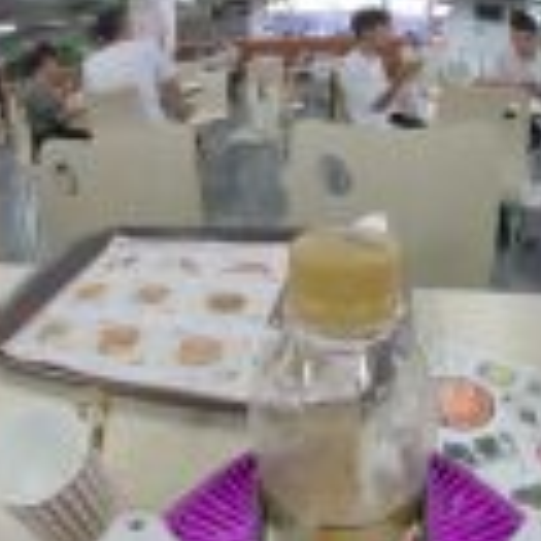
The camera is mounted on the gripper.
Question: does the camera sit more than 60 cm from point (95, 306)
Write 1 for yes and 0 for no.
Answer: 0

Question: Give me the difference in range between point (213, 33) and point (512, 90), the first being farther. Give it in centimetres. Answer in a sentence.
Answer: The difference in camera distance, point (213, 33) minus point (512, 90), is 581.7 cm.

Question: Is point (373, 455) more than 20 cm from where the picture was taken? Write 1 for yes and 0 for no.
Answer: 0

